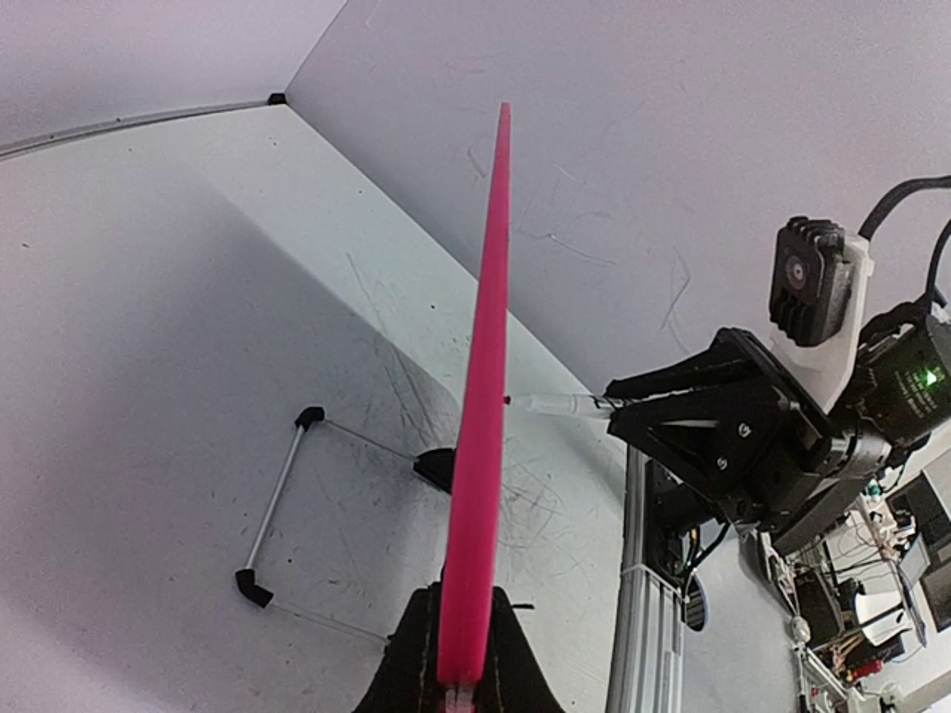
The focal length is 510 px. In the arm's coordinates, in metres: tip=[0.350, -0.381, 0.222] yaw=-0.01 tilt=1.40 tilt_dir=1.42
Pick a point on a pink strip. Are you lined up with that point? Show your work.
Pink strip: pixel (467, 580)
Where the gripper would land if it went straight down: (206, 698)
Offset right in the image: about -0.021 m (measured in the arm's xy plane; from this camera angle, the point appears right of the landing spot)
Offset up in the image: about -0.011 m (measured in the arm's xy plane; from this camera angle, the point appears above the landing spot)
Image right, in the arm's axes = (cos(yaw), sin(yaw)) = (cos(-0.01), sin(-0.01)) = (1.000, -0.010)
Image up, in the arm's axes = (-sin(yaw), cos(yaw)) = (0.010, 1.000)
Move = offset right * image right + offset up * image up = -0.021 * (1.000, -0.010) + (-0.011) * (0.010, 1.000) = (-0.021, -0.011) m
Target = tip + move = (0.350, -0.381) + (-0.021, -0.011) = (0.329, -0.392) m
Length of the move = sqrt((-0.021)^2 + (-0.011)^2) = 0.024 m
Lined up (within 0.02 m)? 0.024 >= 0.02, so no
